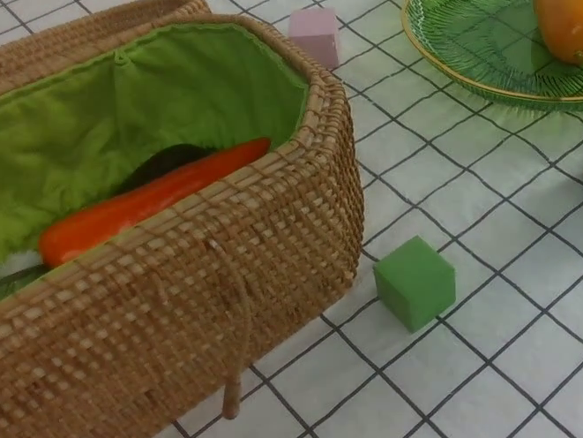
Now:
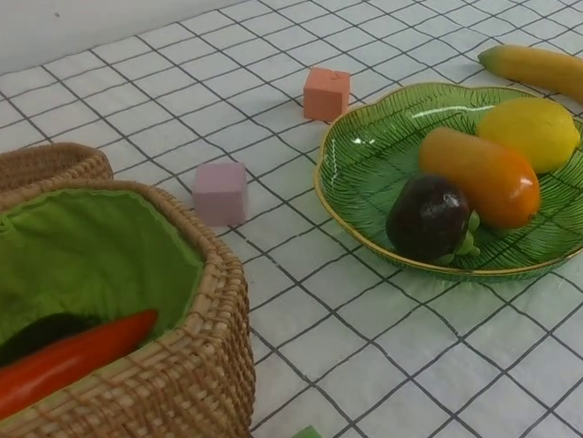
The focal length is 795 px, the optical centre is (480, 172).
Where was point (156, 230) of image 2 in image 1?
[261, 59]
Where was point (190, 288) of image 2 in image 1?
[299, 107]
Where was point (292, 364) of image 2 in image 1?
[395, 189]
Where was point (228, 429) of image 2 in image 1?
[344, 237]
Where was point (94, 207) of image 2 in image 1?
[202, 42]
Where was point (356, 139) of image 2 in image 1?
out of view
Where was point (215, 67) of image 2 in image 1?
out of view
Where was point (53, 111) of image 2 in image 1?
out of view
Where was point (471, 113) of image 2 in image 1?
out of view
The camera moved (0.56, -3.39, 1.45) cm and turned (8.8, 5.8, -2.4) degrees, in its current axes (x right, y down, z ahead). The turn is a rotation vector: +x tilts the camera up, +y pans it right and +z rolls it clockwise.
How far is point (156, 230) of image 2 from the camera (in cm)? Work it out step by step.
Match in image 1: (261, 59)
Lens distortion: small
With the camera's turn undone = (261, 59) rotated by (-8.8, -5.8, 2.4) degrees = (177, 169)
Parallax in y = 169 - 230 = -61 px
Pixels from centre = 169 - 172 = -3 px
Depth = (focal length * move down - pixels from centre * move ahead) / parallax = (795 * (-3.39) - (-3) * 1.45) / (-61) = (-2695.05 - (-4.35)) / (-61) = -2690.7 / (-61) = 44.1 cm
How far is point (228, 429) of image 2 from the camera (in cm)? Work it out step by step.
Match in image 1: (344, 237)
Lens distortion: small
With the camera's turn undone = (344, 237) rotated by (-8.8, -5.8, 2.4) degrees = (249, 358)
Parallax in y = 358 - 429 = -71 px
Pixels from centre = 358 - 172 = 186 px
Depth = (focal length * move down - pixels from centre * move ahead) / parallax = (795 * (-3.39) - 186 * 1.45) / (-71) = (-2695.05 - 269.7) / (-71) = -2964.75 / (-71) = 41.8 cm
